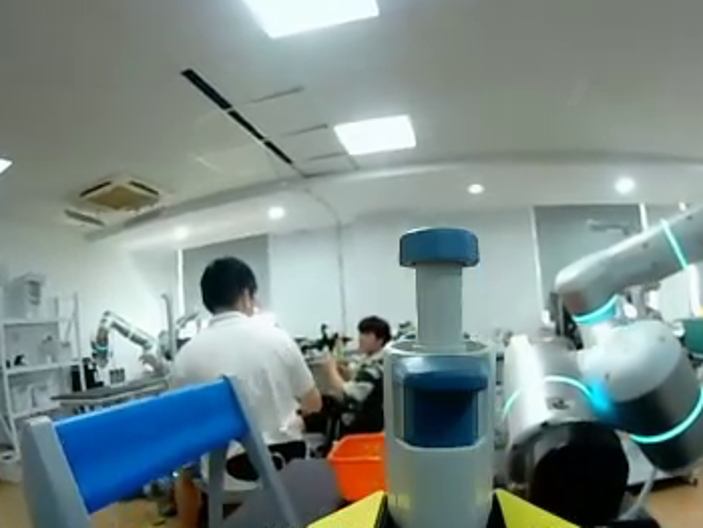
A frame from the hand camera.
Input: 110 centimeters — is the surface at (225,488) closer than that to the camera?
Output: no
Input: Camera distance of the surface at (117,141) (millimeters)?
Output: 2884 millimeters
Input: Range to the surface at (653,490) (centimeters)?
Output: 168.2 centimeters
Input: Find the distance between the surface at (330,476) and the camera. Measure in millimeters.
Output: 822 millimeters
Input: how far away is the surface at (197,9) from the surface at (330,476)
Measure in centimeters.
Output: 209.3 centimeters
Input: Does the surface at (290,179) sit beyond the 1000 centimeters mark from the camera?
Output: no
